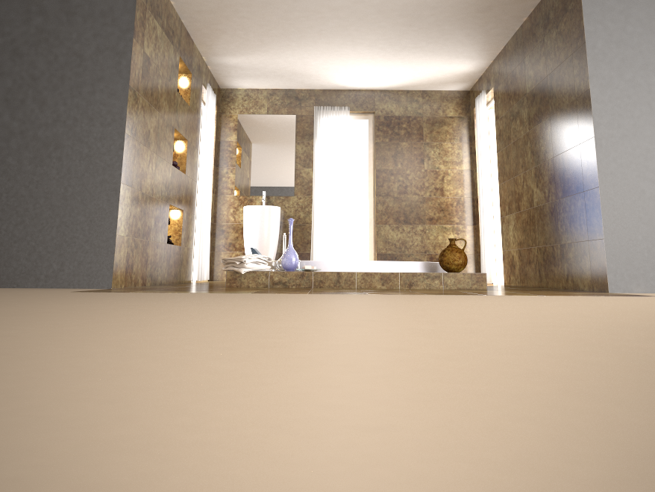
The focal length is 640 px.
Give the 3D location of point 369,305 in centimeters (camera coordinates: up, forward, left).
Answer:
(-21, 251, -16)

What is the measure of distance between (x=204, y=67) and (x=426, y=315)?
19.6ft

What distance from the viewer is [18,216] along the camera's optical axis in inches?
177

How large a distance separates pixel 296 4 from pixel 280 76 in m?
2.28

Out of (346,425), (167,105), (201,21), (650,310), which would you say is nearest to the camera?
(346,425)

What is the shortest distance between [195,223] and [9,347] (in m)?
7.15

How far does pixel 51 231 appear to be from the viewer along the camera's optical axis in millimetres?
4492

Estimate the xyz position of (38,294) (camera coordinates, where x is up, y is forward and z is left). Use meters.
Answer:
(-0.23, 3.37, 1.45)

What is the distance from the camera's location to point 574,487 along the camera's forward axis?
409 mm

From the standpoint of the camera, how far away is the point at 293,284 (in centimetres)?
510

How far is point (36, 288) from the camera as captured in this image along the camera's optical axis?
4447 millimetres

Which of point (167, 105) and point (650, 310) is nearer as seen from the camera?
point (650, 310)

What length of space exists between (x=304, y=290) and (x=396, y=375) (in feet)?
11.7

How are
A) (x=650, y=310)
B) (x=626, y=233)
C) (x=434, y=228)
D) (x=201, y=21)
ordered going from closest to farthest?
(x=650, y=310) → (x=626, y=233) → (x=201, y=21) → (x=434, y=228)

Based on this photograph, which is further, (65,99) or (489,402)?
(65,99)

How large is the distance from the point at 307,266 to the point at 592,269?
2.08 meters

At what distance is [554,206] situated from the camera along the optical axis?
542 centimetres

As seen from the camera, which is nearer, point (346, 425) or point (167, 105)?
point (346, 425)

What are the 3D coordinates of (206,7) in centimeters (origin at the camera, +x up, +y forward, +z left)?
(218, 568, 113)

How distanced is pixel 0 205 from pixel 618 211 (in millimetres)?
4279

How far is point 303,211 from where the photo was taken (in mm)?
8334

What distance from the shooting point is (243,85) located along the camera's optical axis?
27.1 feet

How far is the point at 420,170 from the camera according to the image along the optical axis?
8.36m
